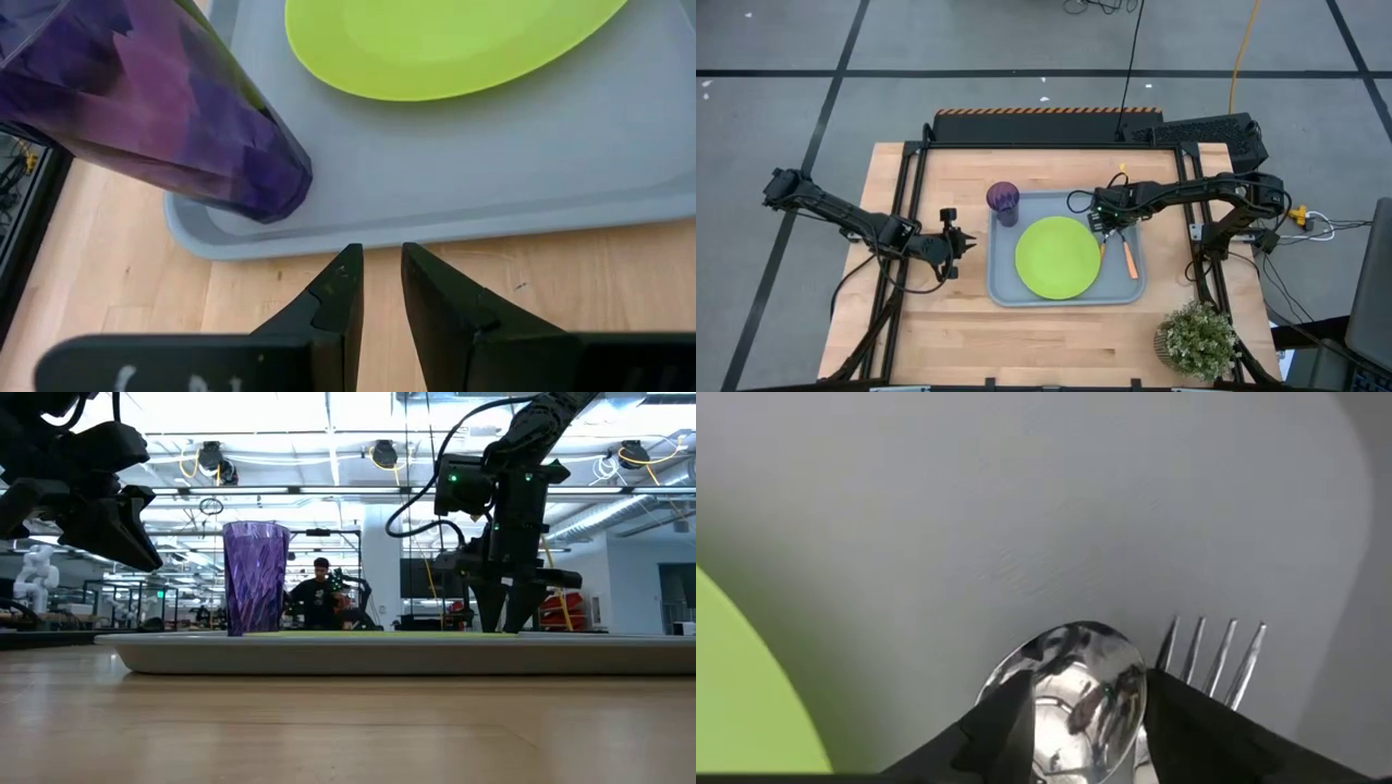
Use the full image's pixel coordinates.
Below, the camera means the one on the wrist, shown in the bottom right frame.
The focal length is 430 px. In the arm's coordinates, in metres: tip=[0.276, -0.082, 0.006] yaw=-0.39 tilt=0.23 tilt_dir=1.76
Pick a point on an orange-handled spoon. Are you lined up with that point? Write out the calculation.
Orange-handled spoon: pixel (1070, 705)
Where the gripper would land: (1086, 681)
Gap right in the image ~ -0.004 m
Gap up in the image ~ -0.006 m
Image right, in the arm's axes = (cos(yaw), sin(yaw)) = (cos(-0.39), sin(-0.39)) = (0.925, -0.380)
Image up, in the arm's axes = (-sin(yaw), cos(yaw)) = (0.380, 0.925)
Move = gap right * image right + gap up * image up = -0.004 * (0.925, -0.380) + (-0.006) * (0.380, 0.925) = (-0.006, -0.004) m
Goal = tip + move = (0.276, -0.082) + (-0.006, -0.004) = (0.270, -0.086) m
Distance to move = sqrt((-0.006)**2 + (-0.004)**2) = 0.007 m
Lined up (within 0.02 m)? 0.007 < 0.02, so yes
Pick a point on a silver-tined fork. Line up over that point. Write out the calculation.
Silver-tined fork: pixel (1219, 657)
Where the gripper would land: (1086, 681)
Gap right in the image ~ 0.036 m
Gap up in the image ~ 0.005 m
Image right, in the arm's axes = (cos(yaw), sin(yaw)) = (cos(-0.39), sin(-0.39)) = (0.925, -0.380)
Image up, in the arm's axes = (-sin(yaw), cos(yaw)) = (0.380, 0.925)
Move = gap right * image right + gap up * image up = 0.036 * (0.925, -0.380) + 0.005 * (0.380, 0.925) = (0.035, -0.009) m
Goal = tip + move = (0.276, -0.082) + (0.035, -0.009) = (0.311, -0.091) m
Distance to move = sqrt(0.035**2 + (-0.009)**2) = 0.036 m
Already lined up (within 0.02 m)? 0.036 >= 0.02, so no
